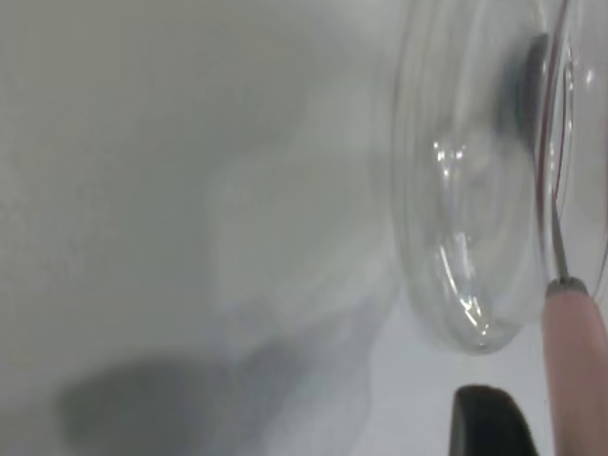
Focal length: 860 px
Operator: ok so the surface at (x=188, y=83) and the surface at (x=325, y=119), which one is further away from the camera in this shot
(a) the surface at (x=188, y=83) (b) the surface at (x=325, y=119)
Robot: (b) the surface at (x=325, y=119)
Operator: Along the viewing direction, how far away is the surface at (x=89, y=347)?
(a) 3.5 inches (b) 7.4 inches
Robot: (a) 3.5 inches
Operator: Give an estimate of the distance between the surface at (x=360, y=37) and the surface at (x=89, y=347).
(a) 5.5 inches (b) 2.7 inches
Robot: (b) 2.7 inches
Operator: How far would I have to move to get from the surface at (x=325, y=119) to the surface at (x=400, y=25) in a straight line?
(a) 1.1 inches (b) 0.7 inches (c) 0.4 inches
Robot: (a) 1.1 inches
